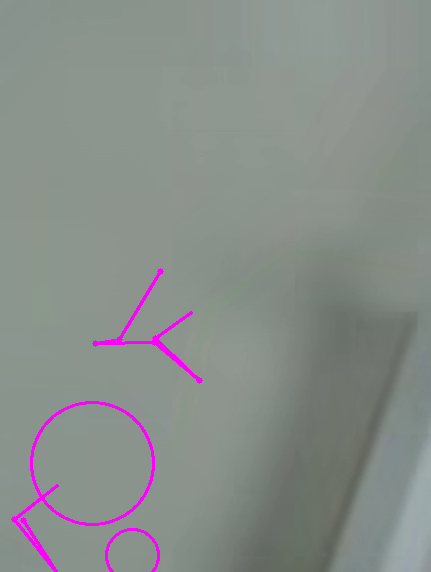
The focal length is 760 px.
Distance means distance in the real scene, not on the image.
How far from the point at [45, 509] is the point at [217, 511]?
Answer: ~4.9 cm
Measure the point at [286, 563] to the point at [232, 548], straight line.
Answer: ~1.8 cm
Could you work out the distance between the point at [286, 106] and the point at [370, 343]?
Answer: ~7.5 cm
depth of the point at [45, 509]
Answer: ~20.6 cm
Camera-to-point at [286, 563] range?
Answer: ~22.4 cm
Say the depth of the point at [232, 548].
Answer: ~22.0 cm
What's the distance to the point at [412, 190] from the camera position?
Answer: ~22.7 cm
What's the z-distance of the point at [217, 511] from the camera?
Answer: ~21.8 cm
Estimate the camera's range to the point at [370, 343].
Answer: ~22.7 cm
